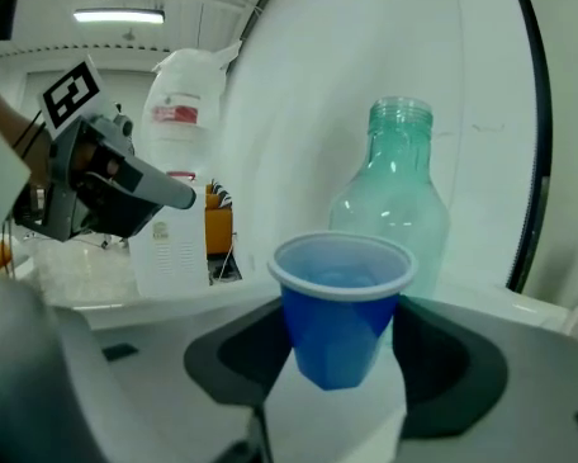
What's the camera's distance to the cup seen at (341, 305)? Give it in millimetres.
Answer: About 69 millimetres from the camera.
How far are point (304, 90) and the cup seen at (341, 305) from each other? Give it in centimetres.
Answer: They're about 65.9 centimetres apart.
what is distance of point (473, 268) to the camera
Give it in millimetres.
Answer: About 176 millimetres.
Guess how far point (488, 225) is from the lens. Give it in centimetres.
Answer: Maybe 15.3 centimetres.
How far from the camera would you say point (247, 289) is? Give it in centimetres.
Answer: It's 24.3 centimetres away.
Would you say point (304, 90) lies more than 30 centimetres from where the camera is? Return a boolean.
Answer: True
